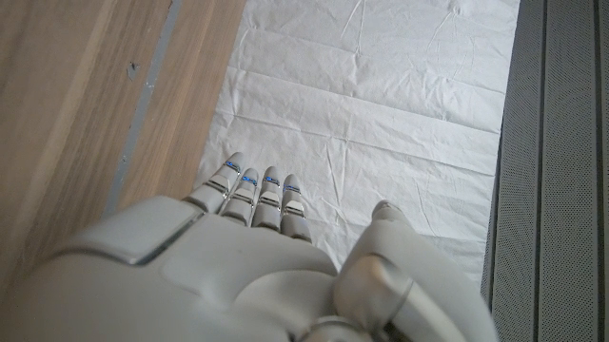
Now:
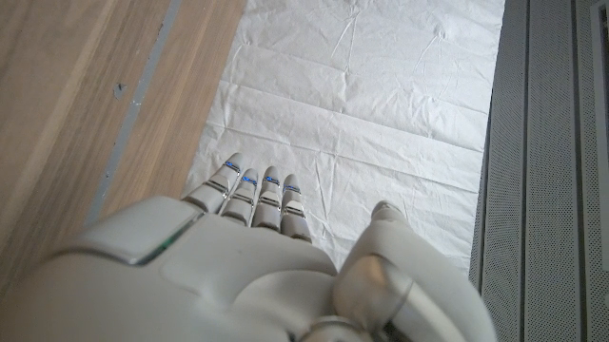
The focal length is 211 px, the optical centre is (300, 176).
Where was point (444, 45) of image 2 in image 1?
[459, 21]
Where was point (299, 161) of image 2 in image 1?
[310, 147]
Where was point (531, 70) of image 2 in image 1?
[549, 48]
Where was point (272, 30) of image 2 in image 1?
[279, 13]
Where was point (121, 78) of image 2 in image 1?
[134, 57]
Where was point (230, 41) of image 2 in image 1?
[237, 25]
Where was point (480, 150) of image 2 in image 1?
[496, 132]
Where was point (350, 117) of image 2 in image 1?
[362, 101]
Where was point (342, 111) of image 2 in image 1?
[352, 95]
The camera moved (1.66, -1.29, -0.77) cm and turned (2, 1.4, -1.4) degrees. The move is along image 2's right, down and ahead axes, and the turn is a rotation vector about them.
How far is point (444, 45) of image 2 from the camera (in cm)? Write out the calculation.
Match in image 1: (459, 21)
Lens distortion: small, but non-square pixels can throw off triangulation
Estimated depth ~ 68.7 cm
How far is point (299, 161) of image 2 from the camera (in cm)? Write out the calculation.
Match in image 1: (310, 147)
Lens distortion: small
Without the rotation = (310, 147) rotated by (-2, -1.4, 1.4) degrees = (305, 155)
Parallax in x = 305 - 299 = 6 px, too small to triangulate
Estimated depth ~ 55.5 cm
